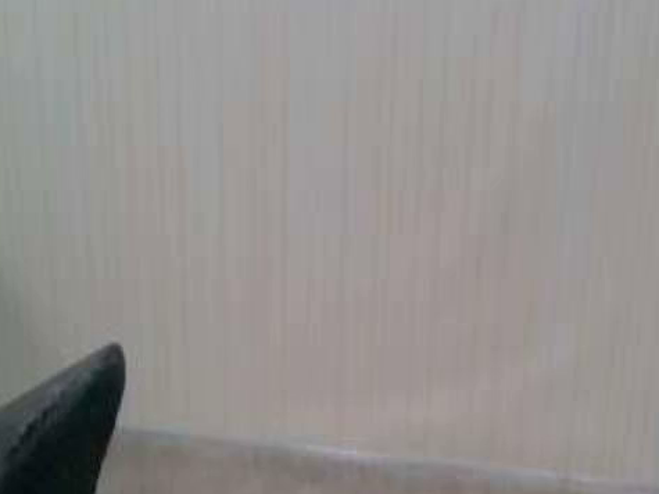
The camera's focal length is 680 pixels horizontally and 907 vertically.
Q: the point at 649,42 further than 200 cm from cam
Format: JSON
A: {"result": false}
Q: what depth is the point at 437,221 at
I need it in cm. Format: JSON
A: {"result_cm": 98.5}
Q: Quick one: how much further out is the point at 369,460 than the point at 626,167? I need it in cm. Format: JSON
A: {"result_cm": 16.2}
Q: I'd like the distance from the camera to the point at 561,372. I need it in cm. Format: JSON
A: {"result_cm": 98.7}
